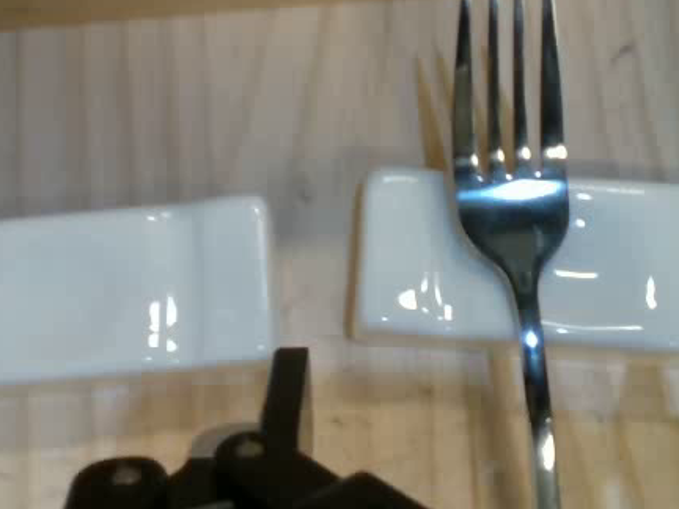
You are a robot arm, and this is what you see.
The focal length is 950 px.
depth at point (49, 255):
0.234 metres
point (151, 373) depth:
0.230 metres
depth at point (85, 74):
0.255 metres
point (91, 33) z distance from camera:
0.256 metres
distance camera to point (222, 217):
0.233 metres
